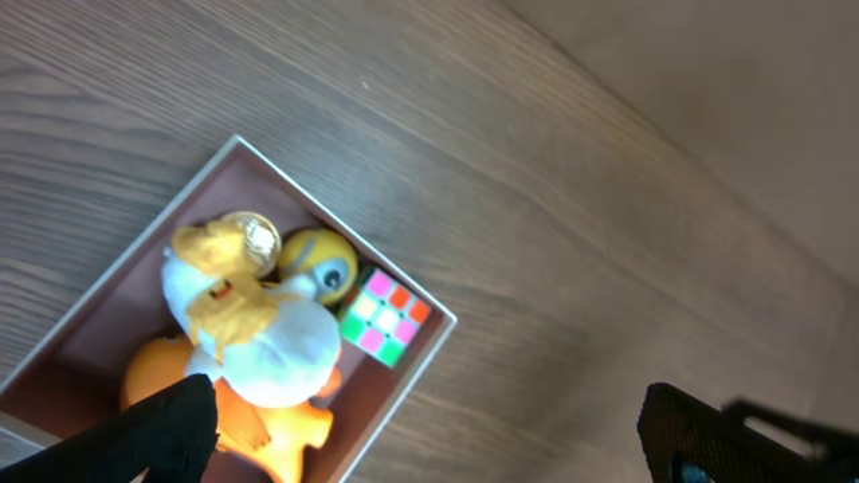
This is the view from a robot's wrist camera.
Need to align with the orange toy at x=266, y=434: what's my horizontal and vertical correction? Give it in mm.

110 left; 169 down

Tell me the sideways distance I'd have to cover to line up with the colour cube at x=383, y=314. Give it in mm.

36 left

I'm aiming for the round yellow toy at x=317, y=255: left or right from here?

left

tcp to the round yellow toy at x=317, y=255 along the approach axis, how far
Give it in mm.

202

How far in the gripper's pointing direction does the orange toy at x=266, y=434 lie beyond the fingertips? Give it in mm.

132

